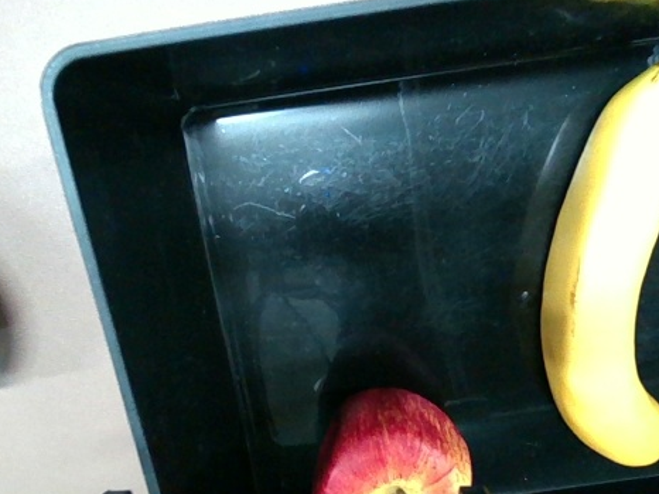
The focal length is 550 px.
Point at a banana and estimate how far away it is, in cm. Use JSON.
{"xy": [620, 273], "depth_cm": 22.9}
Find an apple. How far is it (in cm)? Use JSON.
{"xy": [389, 473], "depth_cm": 22.2}
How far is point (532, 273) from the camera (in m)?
0.266
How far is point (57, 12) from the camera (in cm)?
23.3
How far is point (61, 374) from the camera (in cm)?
27.7
